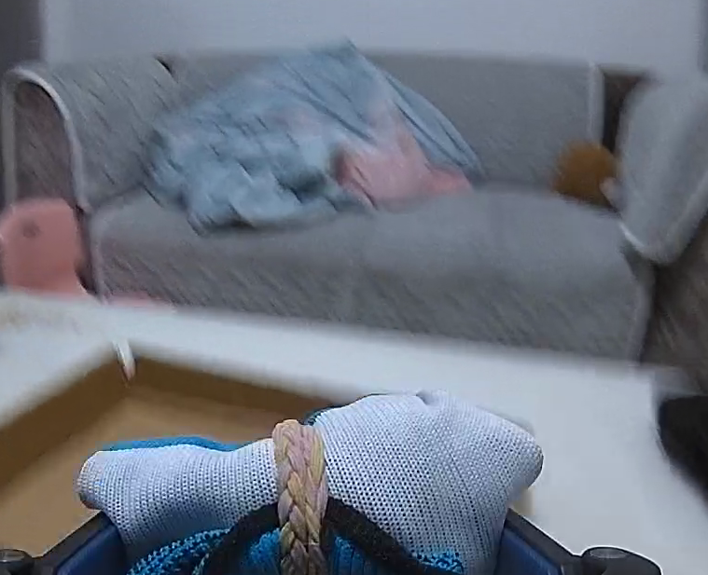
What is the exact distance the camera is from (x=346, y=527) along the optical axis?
10.9cm

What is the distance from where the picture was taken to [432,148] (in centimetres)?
176.2

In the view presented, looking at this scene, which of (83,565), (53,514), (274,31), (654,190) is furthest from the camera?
(274,31)

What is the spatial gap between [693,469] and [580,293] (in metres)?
0.850

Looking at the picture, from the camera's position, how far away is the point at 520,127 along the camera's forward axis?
1771 mm

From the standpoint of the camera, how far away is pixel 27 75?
1.412 m

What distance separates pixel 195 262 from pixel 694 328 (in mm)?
1037

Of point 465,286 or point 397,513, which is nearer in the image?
point 397,513

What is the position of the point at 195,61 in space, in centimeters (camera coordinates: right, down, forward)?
(-45.7, -67.5, 194.7)

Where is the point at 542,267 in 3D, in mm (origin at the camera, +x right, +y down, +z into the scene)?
(358, -41, 1292)

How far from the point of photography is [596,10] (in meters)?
1.760

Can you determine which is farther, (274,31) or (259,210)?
(274,31)

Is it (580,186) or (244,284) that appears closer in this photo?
(244,284)

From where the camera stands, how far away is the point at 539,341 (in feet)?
4.333

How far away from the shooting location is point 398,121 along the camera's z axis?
1.760 metres

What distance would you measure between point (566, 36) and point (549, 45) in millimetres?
55

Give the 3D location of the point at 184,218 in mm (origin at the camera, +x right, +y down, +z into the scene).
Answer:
(-370, -155, 1494)

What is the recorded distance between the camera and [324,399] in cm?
48.8

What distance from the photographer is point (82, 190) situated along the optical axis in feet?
4.862

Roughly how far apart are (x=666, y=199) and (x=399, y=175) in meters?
0.646

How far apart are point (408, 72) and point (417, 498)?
6.023 ft

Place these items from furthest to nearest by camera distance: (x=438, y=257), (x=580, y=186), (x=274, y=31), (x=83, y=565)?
(x=274, y=31)
(x=580, y=186)
(x=438, y=257)
(x=83, y=565)

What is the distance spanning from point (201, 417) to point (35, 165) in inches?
47.56
